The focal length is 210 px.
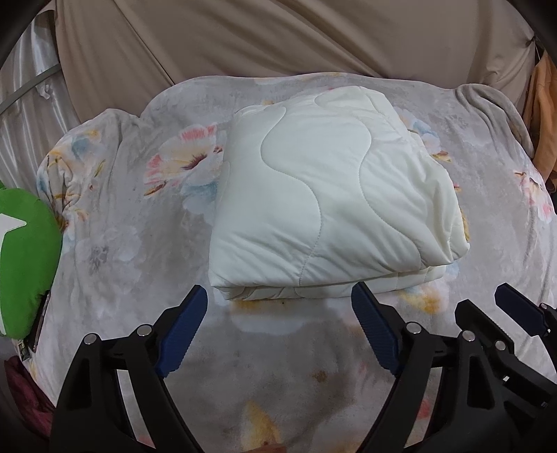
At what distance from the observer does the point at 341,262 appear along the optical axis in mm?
170

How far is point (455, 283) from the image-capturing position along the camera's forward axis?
0.651 feet

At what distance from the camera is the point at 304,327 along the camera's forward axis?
20.6 cm

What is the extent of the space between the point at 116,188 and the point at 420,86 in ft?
2.882

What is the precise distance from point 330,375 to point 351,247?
13.0 centimetres

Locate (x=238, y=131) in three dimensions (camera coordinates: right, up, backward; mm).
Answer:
(-48, 116, -237)

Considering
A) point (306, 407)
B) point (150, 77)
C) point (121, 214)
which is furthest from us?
point (150, 77)

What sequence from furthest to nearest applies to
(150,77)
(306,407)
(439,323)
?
(150,77) → (439,323) → (306,407)

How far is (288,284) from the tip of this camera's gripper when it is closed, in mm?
52

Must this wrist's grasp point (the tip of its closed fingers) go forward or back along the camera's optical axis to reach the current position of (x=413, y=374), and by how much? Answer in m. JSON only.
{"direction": "back", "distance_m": 0.084}

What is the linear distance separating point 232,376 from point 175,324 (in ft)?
0.503

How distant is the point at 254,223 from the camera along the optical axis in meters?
0.175

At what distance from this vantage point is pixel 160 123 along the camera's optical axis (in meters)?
0.475

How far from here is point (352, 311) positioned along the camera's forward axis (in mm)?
208

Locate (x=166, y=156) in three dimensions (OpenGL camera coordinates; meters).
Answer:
(-0.253, 0.163, -0.421)

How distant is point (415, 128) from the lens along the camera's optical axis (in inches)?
14.36

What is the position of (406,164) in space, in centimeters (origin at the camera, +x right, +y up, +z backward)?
(11.5, 5.7, -16.3)

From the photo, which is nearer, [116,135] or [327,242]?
[327,242]

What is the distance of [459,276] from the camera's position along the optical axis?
0.202 metres

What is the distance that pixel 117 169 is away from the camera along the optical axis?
1.418 feet

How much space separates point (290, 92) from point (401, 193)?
1.478ft

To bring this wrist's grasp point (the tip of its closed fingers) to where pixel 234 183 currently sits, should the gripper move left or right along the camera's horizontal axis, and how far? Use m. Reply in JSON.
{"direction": "left", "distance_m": 0.041}

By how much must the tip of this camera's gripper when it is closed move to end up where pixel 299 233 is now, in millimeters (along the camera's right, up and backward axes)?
(17, 30, -37)

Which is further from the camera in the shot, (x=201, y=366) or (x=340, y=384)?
(x=201, y=366)

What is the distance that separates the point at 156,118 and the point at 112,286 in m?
0.476

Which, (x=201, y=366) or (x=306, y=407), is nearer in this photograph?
(x=306, y=407)

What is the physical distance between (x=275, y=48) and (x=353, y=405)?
0.712 metres
